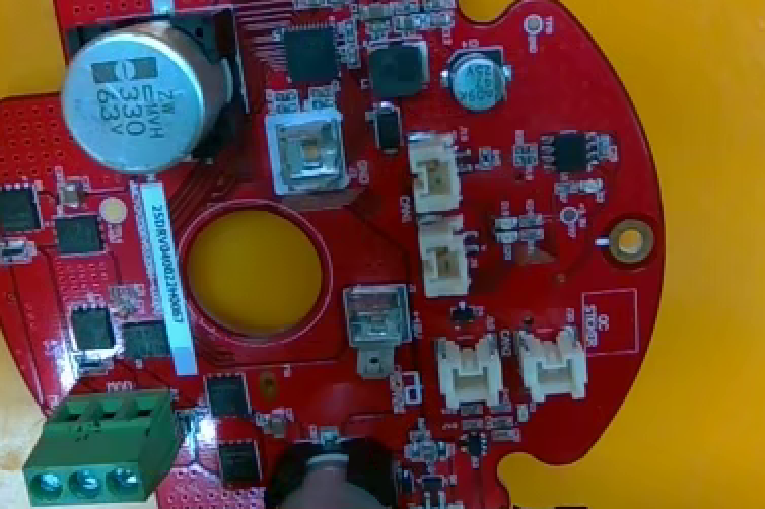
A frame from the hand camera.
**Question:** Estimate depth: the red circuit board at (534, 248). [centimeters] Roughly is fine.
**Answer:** The depth is 11 cm.

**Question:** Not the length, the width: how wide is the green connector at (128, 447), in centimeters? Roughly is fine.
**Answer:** The green connector at (128, 447): about 2 cm.

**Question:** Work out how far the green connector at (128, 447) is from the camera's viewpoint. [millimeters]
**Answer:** The camera is 100 mm from the green connector at (128, 447).

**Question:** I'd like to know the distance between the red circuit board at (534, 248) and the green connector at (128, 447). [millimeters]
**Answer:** They're about 58 mm apart.

